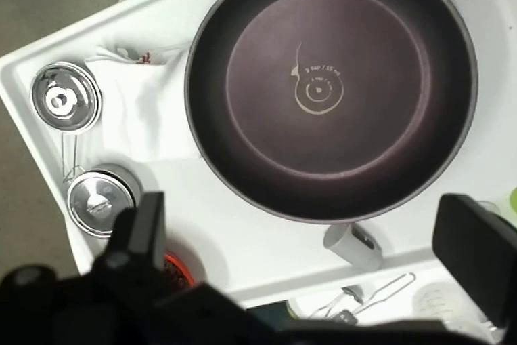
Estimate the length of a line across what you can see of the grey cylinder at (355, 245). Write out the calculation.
Real span ≈ 4.7 cm
Edges: (346, 260), (365, 231)
Apparent span = √((365 - 346)² + (260 - 231)²) = 35 px
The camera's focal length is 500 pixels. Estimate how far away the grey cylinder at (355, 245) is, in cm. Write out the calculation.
Depth = focal length · real span / apparent span = 500 · 4.7 / 35 = 67.1 cm
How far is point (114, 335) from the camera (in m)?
0.11
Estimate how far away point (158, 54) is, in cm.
63.4
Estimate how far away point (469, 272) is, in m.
0.14
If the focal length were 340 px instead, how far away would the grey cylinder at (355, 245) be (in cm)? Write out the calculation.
Depth = focal length · real span / apparent span = 340 · 4.7 / 35 = 45.7 cm
